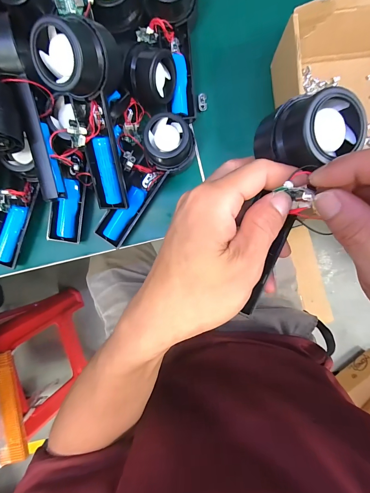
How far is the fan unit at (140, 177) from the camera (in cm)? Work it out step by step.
Opposite edges: (187, 123), (95, 233)
Actual size: about 16.5 cm
Size in pixels = sqrt((187 - 95)^2 + (233 - 123)^2) = 143 px
Focal length: about 250 px
Depth = focal length * actual size / size in pixels = 250 * 16.5 / 143 = 28.8 cm
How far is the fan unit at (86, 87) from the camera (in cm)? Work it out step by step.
Opposite edges: (39, 19), (126, 206)
Actual size: about 19.7 cm
Size in pixels = sqrt((126 - 39)^2 + (206 - 19)^2) = 206 px
Depth = focal length * actual size / size in pixels = 250 * 19.7 / 206 = 23.9 cm
